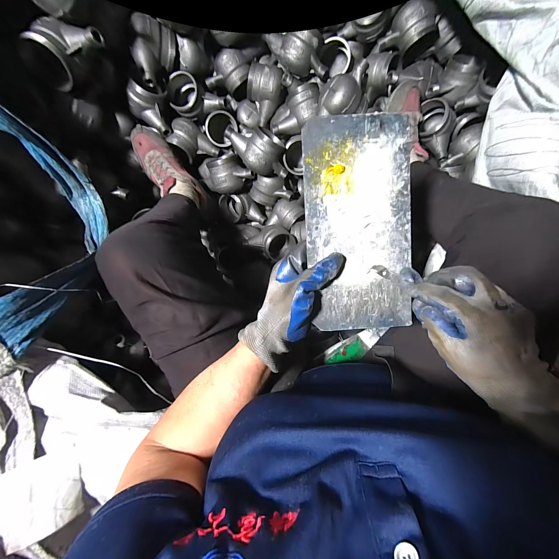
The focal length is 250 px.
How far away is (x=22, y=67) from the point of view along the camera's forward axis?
1.384 ft

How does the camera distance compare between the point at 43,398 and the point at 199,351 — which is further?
the point at 43,398

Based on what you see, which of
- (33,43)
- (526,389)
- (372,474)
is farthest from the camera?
(33,43)

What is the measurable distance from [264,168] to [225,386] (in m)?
0.471

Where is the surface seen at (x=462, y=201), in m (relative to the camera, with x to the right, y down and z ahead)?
(0.284, -0.121, 0.393)

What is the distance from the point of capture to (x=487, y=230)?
0.333 metres

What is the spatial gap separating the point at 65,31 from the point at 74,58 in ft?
0.116

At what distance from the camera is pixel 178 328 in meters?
0.296

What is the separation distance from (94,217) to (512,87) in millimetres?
727

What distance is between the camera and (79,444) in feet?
1.212

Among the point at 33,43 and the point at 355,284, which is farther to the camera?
the point at 33,43

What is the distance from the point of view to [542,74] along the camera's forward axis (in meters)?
0.359

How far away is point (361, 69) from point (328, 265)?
458 mm

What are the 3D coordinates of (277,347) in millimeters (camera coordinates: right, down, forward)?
(-3, 77, 286)

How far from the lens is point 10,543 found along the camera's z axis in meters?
0.312

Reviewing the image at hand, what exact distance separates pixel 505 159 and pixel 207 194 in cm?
59.2

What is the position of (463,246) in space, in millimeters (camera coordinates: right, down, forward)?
(254, -45, 350)

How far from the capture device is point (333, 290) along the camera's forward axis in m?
0.294

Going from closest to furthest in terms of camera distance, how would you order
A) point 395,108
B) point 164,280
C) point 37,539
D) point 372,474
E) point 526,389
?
1. point 372,474
2. point 526,389
3. point 164,280
4. point 37,539
5. point 395,108

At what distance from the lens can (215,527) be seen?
135 mm

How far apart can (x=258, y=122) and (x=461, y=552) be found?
764mm

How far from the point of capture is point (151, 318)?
11.36 inches

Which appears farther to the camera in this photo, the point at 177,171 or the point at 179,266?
the point at 177,171
